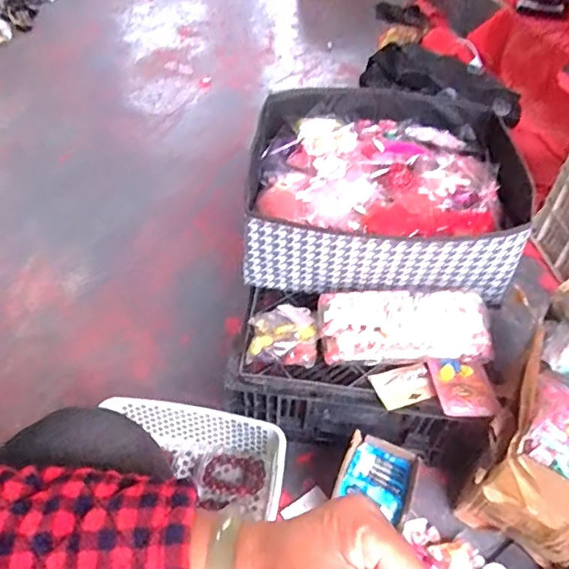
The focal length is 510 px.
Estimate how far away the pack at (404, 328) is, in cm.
72.2
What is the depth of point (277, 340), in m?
0.719
